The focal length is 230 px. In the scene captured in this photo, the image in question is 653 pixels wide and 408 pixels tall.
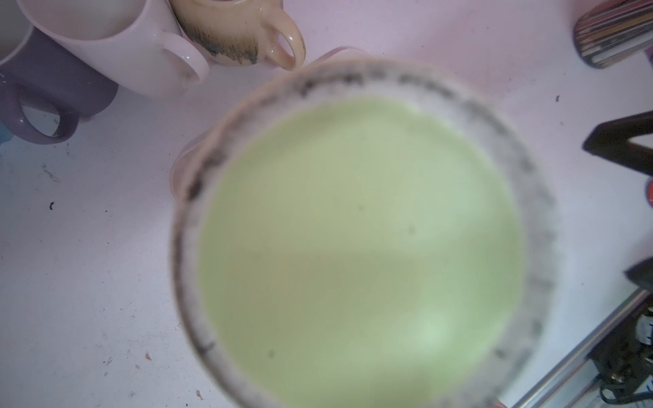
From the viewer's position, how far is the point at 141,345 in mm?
233

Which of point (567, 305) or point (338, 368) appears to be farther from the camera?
point (567, 305)

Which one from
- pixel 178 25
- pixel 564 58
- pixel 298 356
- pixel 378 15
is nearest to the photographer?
pixel 298 356

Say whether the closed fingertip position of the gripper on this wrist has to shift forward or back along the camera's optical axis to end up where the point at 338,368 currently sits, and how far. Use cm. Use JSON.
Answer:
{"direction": "back", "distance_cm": 2.8}

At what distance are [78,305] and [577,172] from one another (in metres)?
0.63

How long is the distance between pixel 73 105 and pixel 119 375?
0.25m

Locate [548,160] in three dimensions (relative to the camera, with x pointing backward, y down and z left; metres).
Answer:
(-0.323, -0.052, -0.313)

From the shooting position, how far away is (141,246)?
0.24 metres

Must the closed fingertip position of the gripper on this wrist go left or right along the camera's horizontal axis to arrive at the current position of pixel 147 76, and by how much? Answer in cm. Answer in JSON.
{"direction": "left", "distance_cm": 15.6}

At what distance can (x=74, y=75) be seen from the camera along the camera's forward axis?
19.5 centimetres

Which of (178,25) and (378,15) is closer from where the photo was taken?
(178,25)

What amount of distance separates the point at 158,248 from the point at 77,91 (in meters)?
0.15

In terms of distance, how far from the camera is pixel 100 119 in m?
0.24

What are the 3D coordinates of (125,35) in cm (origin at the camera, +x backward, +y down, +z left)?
(-15.6, -10.5, 14.0)

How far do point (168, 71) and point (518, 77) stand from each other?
1.429ft

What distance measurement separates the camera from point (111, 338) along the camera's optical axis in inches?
9.01

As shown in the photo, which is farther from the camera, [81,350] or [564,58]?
[564,58]

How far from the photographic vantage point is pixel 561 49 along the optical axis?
340 mm

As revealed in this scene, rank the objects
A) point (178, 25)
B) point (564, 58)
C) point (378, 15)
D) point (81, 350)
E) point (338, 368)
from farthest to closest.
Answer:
point (564, 58) > point (378, 15) > point (81, 350) > point (178, 25) > point (338, 368)

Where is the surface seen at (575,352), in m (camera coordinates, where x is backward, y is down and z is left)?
(-0.307, 0.193, -0.334)

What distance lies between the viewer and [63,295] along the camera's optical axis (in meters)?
0.23

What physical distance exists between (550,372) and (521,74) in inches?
15.05

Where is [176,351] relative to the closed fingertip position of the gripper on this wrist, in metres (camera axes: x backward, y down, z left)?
(-0.143, 0.096, 0.158)

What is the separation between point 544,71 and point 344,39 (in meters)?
0.30

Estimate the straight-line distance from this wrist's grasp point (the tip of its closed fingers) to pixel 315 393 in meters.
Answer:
0.04

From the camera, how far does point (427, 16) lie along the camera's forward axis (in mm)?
309

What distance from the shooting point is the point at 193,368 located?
238 mm
